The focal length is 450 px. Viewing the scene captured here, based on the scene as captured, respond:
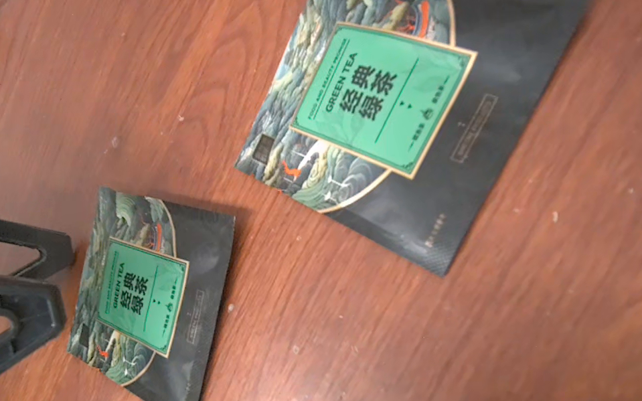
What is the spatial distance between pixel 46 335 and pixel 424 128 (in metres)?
0.142

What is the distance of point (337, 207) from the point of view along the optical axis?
154 mm

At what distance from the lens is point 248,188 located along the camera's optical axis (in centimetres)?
17.5

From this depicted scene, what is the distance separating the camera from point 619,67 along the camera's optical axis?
13.1cm

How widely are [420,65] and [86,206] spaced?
168 mm

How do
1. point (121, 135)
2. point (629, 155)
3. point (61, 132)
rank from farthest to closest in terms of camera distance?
point (61, 132) > point (121, 135) > point (629, 155)

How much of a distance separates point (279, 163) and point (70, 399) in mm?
146

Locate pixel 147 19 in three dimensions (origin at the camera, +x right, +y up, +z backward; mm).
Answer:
(-87, 82, -227)

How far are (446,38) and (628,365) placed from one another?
96mm

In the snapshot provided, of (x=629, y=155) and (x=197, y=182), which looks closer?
(x=629, y=155)

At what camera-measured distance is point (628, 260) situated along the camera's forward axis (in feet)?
0.390

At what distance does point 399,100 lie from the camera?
0.153 meters

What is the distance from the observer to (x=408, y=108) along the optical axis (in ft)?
0.498

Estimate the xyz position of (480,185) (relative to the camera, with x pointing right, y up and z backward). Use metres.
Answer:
(0.043, 0.003, -0.137)

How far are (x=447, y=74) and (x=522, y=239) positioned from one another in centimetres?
5.1

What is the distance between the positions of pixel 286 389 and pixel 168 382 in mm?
53

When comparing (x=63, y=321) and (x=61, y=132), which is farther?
(x=61, y=132)

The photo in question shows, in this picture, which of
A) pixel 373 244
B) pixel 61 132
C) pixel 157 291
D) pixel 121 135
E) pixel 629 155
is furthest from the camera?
pixel 61 132

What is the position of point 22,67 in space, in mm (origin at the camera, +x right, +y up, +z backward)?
(-195, 80, -282)

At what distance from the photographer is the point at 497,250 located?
0.431 feet

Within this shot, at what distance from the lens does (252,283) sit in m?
0.163

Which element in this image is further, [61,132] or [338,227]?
[61,132]

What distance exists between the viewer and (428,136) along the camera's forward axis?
0.147 m
